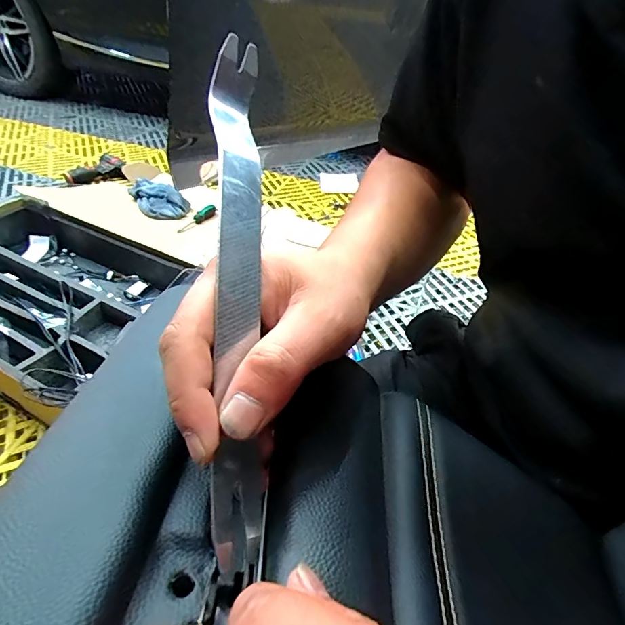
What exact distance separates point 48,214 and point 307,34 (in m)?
1.067

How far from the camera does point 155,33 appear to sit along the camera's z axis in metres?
2.059

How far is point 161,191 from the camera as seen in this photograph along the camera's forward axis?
143.1cm

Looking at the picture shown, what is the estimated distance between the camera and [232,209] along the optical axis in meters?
0.187

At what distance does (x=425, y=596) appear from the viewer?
171mm

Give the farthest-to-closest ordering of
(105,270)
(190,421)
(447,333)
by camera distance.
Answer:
1. (105,270)
2. (447,333)
3. (190,421)

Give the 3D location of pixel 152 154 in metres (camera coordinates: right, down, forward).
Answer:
(-0.689, -0.681, 1.805)

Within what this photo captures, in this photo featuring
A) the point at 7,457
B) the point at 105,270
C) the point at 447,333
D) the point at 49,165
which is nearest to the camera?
the point at 447,333

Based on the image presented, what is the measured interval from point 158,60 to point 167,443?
7.806 feet

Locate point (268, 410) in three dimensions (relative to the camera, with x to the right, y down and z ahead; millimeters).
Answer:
(-17, 38, 164)

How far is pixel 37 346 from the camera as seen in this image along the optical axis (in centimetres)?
79.7

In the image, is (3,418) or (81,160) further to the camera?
(81,160)

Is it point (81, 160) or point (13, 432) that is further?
point (81, 160)

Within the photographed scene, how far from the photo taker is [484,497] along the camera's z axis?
0.229 meters

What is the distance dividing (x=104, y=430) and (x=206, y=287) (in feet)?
0.273

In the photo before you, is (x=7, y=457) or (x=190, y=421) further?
(x=7, y=457)

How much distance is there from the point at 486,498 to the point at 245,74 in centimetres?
25.8

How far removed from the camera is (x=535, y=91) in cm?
20.3

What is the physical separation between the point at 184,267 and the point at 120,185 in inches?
32.88

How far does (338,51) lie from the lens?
5.240ft

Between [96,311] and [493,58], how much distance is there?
880mm

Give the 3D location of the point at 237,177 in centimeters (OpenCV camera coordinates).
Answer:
(-3.4, -6.1, 19.2)

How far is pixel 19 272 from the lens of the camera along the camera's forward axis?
3.288ft
